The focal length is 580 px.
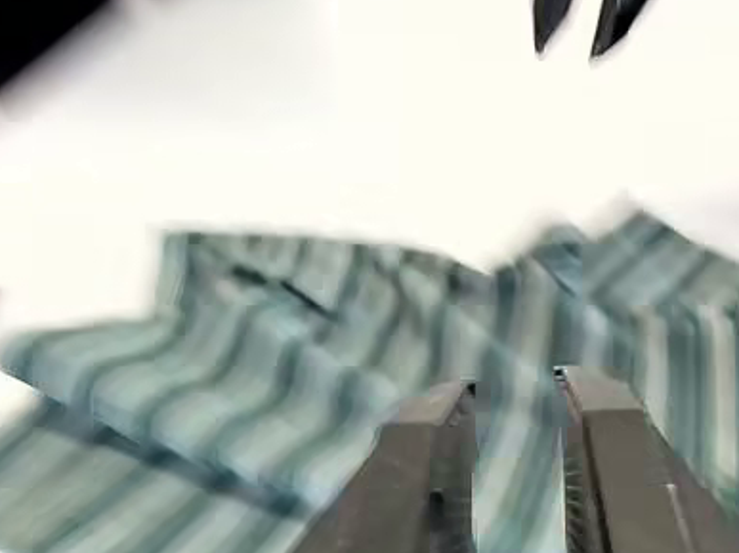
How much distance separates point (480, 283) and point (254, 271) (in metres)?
0.144

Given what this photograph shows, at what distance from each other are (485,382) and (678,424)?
10.0 cm

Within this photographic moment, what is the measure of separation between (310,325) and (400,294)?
0.056 meters

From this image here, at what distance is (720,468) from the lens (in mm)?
236

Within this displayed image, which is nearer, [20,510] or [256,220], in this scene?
[20,510]

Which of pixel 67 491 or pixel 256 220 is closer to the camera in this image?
pixel 67 491

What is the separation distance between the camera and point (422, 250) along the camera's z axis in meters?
0.377

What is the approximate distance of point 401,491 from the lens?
0.210ft

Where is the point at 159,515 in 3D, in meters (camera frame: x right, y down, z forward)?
(-0.099, 0.114, 0.284)

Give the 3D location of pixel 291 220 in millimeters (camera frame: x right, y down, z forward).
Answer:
(-51, -37, 425)

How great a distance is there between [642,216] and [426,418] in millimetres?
346

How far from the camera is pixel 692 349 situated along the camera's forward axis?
28.8 centimetres

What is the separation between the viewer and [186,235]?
1.407ft

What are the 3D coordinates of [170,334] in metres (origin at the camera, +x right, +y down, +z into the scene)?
(-0.114, 0.036, 0.366)

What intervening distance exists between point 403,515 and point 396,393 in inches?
9.62

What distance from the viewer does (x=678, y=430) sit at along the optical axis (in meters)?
0.255

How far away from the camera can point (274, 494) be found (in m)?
0.275

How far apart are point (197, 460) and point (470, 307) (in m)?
0.167

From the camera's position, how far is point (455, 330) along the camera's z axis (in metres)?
0.327

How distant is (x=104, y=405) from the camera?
32.6 cm
